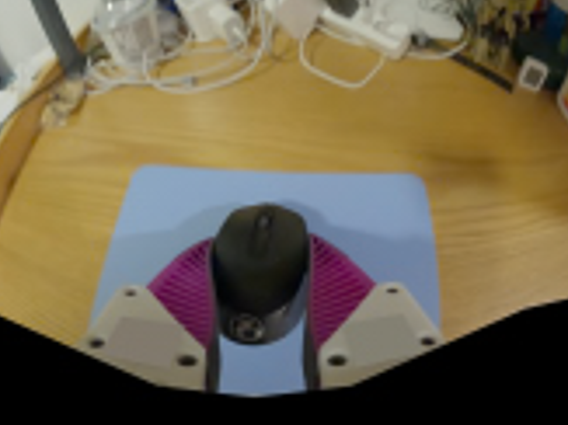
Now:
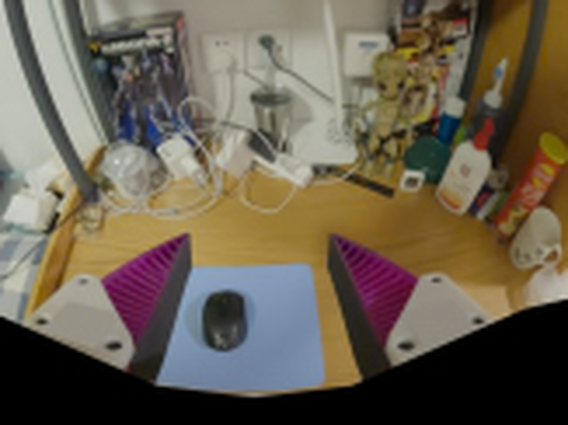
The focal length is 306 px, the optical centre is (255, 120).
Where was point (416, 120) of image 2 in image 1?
[521, 6]
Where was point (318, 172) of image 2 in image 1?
[415, 41]
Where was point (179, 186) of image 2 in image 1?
[203, 49]
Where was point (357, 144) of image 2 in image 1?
[459, 18]
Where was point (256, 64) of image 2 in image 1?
out of view
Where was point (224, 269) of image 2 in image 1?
[268, 177]
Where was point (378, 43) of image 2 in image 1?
out of view
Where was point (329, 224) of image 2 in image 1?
[437, 116]
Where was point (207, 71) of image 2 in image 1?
out of view
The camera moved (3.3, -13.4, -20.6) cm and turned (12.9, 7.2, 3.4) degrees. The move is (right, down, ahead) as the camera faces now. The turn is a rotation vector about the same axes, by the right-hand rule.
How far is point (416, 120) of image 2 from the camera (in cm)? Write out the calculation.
Same point in image 1: (521, 6)
Lens distortion: too large to triangulate
Depth: about 64.0 cm
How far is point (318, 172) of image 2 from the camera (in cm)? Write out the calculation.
Same point in image 1: (415, 41)
Lens distortion: too large to triangulate
Depth: about 59.4 cm
